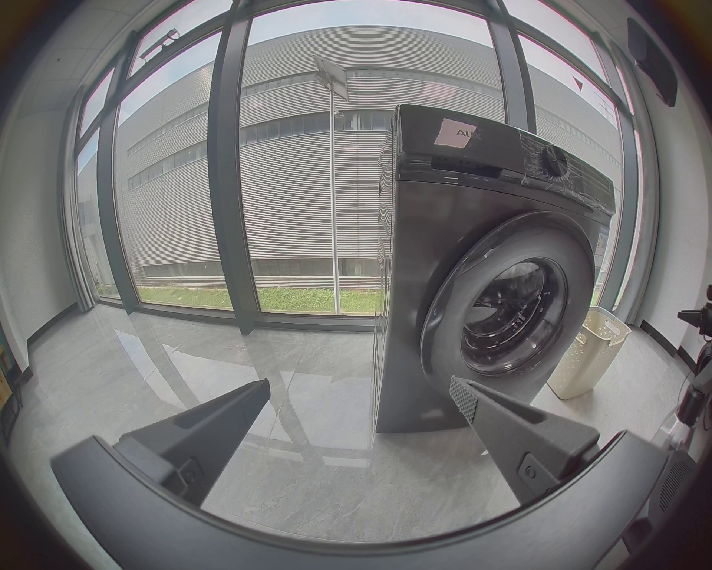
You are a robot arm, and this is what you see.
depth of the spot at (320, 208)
88.5 cm
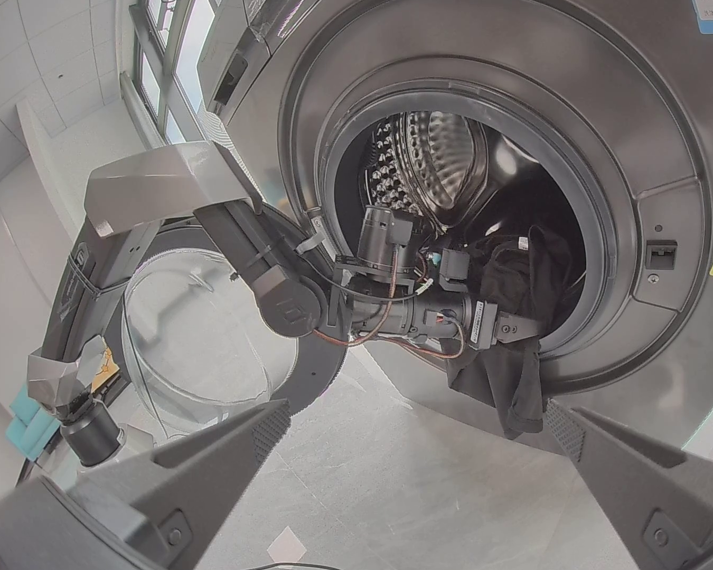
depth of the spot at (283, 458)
72.7 cm
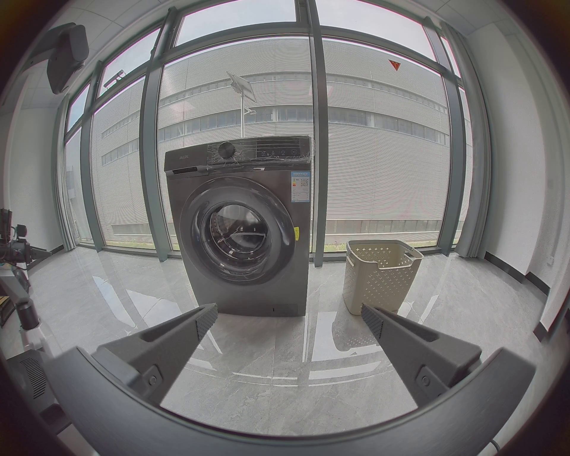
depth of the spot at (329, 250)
127.9 cm
